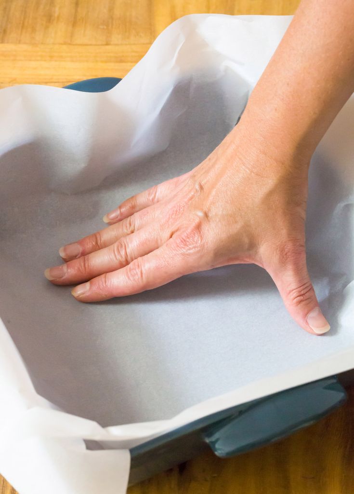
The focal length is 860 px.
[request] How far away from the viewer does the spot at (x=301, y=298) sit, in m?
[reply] 0.681 m
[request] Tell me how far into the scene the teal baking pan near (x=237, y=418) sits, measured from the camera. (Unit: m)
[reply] 0.589 m
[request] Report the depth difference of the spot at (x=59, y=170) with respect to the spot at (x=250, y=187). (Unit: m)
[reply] 0.108 m
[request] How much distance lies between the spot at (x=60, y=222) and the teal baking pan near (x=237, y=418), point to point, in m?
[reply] 0.285 m
